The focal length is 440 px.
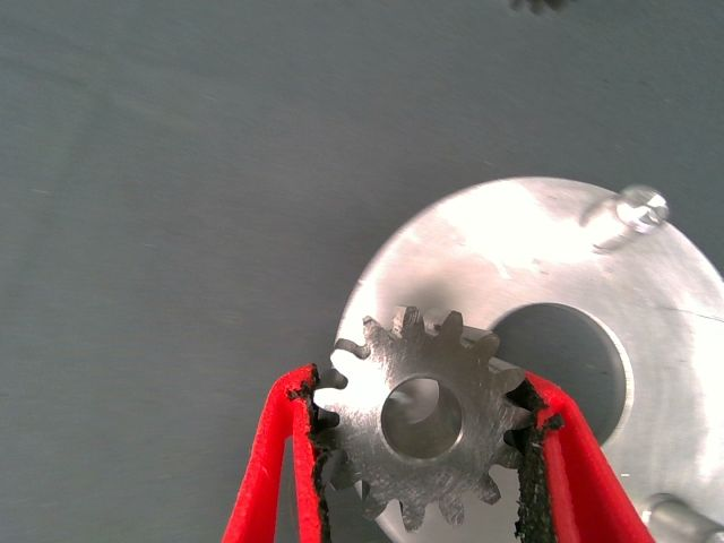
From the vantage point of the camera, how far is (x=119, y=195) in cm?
14.9

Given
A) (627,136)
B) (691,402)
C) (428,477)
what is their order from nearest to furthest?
(428,477) → (691,402) → (627,136)

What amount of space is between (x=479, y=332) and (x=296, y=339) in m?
0.07

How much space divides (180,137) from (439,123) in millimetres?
91

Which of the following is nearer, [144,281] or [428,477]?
[428,477]

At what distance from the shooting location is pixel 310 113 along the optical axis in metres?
0.15

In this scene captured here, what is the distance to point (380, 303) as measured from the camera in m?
0.14

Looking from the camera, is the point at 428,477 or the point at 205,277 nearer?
the point at 428,477

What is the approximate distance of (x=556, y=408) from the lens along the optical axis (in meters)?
0.08

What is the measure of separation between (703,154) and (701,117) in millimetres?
15

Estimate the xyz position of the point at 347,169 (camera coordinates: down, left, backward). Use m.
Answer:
(-0.037, 0.008, -0.152)

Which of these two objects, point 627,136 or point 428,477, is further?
point 627,136

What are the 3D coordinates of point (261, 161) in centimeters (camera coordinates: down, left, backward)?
(-4.0, 3.7, -15.1)

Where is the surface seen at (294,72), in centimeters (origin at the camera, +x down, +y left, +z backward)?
(-7.3, 2.7, -15.7)

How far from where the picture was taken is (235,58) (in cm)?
15.8

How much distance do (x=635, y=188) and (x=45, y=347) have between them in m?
0.19

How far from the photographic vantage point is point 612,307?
0.459 ft

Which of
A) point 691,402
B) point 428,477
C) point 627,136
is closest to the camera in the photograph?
point 428,477

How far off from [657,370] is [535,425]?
3.33 inches

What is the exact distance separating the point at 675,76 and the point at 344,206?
0.432 ft

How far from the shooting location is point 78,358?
14.0 centimetres

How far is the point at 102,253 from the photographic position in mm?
146

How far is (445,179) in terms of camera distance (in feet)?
0.50
